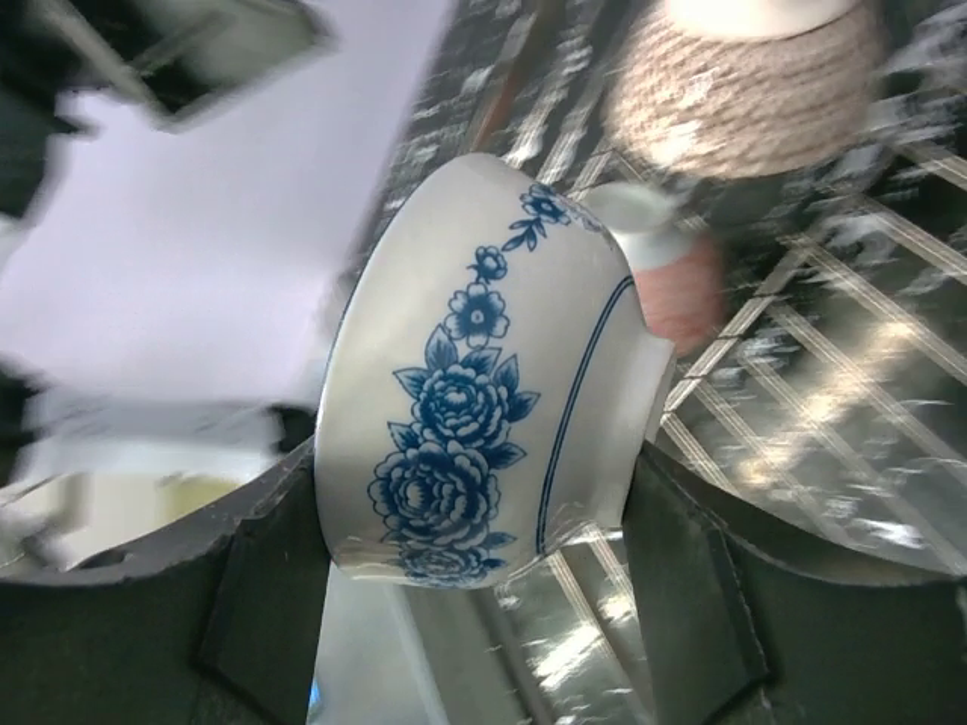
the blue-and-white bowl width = 6.5 centimetres
